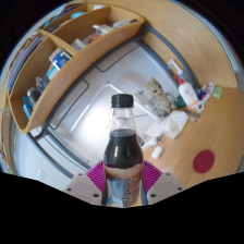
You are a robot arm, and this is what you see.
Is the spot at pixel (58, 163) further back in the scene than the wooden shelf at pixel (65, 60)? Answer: Yes.
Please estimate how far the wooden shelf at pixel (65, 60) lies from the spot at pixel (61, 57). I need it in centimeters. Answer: 3.4 centimeters.
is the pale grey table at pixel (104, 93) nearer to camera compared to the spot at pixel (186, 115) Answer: No.
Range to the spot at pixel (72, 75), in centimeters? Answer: 31.8 centimeters.
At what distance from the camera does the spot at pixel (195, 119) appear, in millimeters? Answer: 349 millimeters.
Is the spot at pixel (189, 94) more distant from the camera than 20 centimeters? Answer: Yes.
